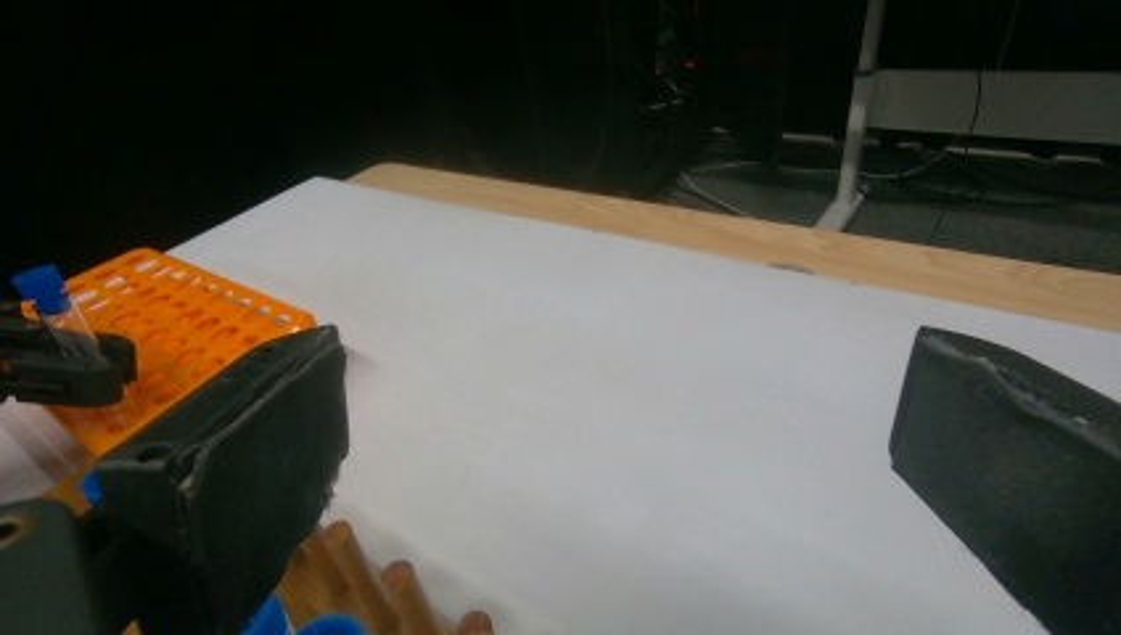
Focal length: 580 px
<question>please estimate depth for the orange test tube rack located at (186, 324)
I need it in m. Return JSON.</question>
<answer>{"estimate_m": 0.364}</answer>
